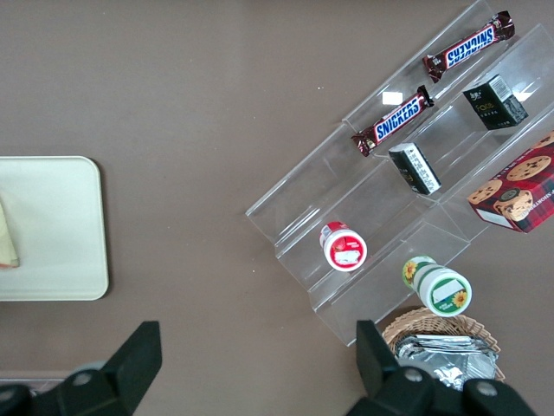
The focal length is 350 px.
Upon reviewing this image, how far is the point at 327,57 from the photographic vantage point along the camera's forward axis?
22.13 inches

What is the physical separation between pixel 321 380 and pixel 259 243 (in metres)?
0.286

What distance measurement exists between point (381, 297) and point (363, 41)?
0.411 meters

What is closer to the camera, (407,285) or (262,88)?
(407,285)

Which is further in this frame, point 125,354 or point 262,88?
point 262,88

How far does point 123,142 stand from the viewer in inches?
22.96

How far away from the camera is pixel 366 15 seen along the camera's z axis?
55.3 centimetres

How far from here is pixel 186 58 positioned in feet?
1.843

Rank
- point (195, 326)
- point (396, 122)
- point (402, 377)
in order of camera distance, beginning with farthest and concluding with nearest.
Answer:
point (195, 326) → point (396, 122) → point (402, 377)

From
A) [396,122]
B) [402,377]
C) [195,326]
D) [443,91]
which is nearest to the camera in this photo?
[402,377]

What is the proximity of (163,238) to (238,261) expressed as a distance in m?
0.139

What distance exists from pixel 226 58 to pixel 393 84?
0.906 ft

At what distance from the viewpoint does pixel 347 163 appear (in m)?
0.585

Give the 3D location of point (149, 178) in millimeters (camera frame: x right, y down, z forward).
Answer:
(-229, -47, 592)

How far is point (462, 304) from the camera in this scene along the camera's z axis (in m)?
0.371

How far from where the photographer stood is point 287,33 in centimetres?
55.6

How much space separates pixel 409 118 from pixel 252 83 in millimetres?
255

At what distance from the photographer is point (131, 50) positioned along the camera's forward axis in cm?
56.1

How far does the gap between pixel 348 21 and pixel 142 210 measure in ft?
1.528

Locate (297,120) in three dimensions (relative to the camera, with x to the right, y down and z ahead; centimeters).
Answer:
(2.5, -14.2, 57.7)

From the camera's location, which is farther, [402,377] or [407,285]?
[407,285]

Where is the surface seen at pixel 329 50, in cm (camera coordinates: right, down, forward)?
(7.6, -25.2, 56.0)

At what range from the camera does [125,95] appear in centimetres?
57.2
